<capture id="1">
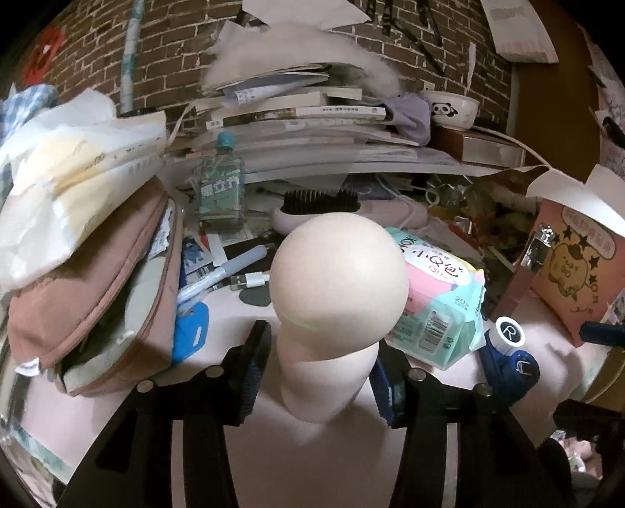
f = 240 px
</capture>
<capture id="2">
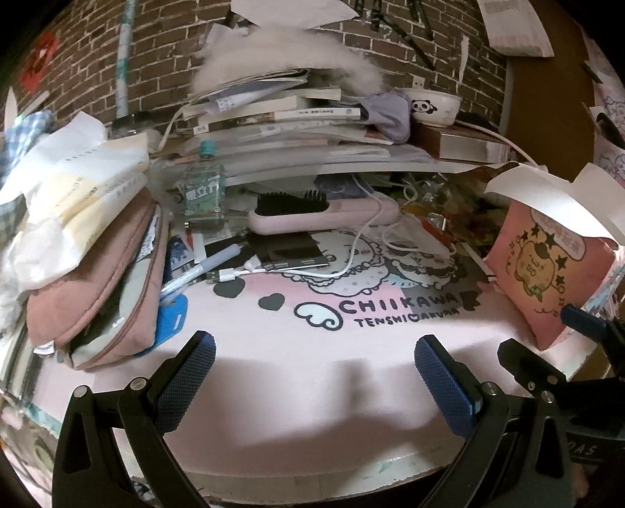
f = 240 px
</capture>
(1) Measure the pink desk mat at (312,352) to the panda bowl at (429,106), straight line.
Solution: 38.9 centimetres
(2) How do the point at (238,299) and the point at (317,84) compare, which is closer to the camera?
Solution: the point at (238,299)
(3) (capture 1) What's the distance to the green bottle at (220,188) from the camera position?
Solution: 23.2 centimetres
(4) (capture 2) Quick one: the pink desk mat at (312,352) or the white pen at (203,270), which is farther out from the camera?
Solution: the white pen
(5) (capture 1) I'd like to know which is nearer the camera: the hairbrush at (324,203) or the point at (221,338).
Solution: the point at (221,338)
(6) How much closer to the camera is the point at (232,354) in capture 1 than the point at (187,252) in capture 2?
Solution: 15.0 centimetres
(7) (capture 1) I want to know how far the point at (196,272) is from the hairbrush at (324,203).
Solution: 14.1 centimetres
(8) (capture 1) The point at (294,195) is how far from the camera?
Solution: 23.9 centimetres
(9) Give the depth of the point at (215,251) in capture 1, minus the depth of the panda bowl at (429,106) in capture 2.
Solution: -7.3 centimetres
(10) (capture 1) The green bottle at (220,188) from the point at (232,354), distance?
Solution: 19.7 centimetres
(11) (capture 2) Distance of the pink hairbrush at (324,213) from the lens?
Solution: 27.0 centimetres
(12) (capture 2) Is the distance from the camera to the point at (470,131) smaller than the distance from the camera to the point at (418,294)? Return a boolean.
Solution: false
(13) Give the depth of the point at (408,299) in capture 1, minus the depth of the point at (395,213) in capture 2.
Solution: -17.3 centimetres
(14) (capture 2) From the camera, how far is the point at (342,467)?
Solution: 10.0 centimetres
